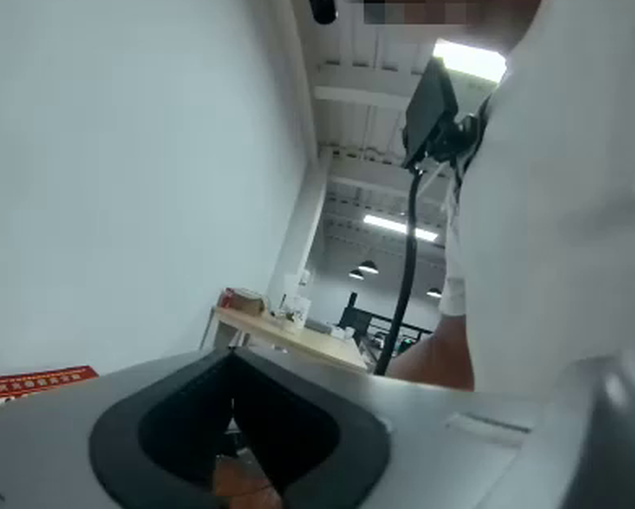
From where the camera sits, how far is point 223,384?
0.302 feet

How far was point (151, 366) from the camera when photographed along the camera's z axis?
0.073 m

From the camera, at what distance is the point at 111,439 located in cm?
3.7

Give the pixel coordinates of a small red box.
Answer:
(30, 387)

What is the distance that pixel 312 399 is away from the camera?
0.071 meters

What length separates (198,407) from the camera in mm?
75

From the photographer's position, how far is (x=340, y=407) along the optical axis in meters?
0.068

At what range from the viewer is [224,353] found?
9.4 centimetres

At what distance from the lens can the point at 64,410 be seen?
0.122ft
